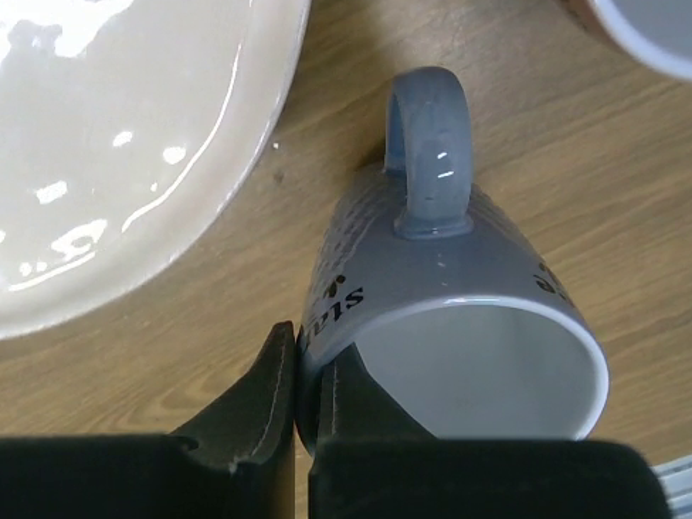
I'd like the distance from the camera to the point at (51, 299). Report lengths in cm. A rough figure will do.
About 14 centimetres.
Distance between the point at (31, 54) and the point at (470, 88) please
Report lengths in cm. A rough figure will do.
About 13 centimetres.
What depth would a depth sensor at the camera report for the point at (31, 54)? Report lengths in cm. A rough figure will do.
About 11 centimetres.
closest to cam between the point at (640, 346) and the point at (470, 88)?
The point at (470, 88).
Say the depth of the point at (670, 481). Report lengths in cm. A rough figure will do.
About 34 centimetres.
